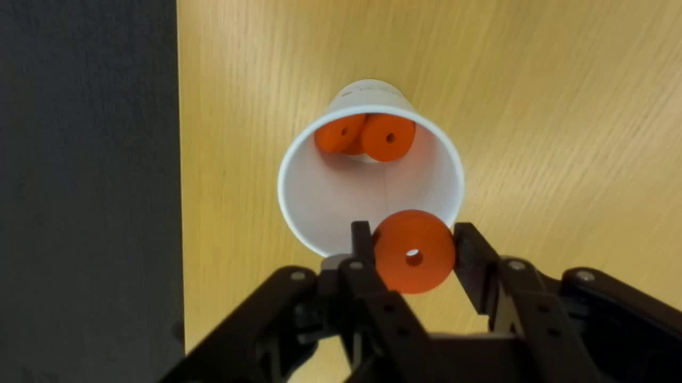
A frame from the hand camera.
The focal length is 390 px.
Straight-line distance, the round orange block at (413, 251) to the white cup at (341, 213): 7.2 cm.
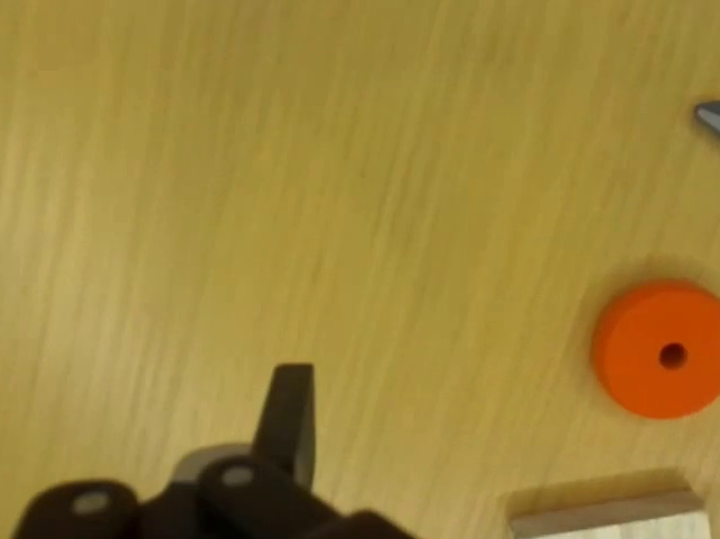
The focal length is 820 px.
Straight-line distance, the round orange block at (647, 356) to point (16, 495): 17.7 cm.
